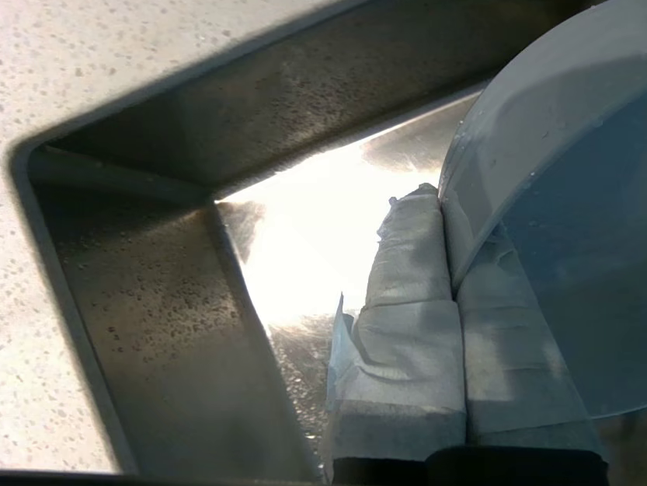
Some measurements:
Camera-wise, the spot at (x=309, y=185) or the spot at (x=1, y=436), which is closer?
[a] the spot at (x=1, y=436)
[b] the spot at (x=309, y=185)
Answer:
a
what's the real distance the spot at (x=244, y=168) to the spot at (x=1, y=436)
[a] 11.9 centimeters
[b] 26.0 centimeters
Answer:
b
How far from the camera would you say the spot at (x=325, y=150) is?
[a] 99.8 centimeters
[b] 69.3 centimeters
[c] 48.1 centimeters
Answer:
c
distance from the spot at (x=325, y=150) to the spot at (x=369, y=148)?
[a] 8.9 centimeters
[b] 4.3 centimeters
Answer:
b
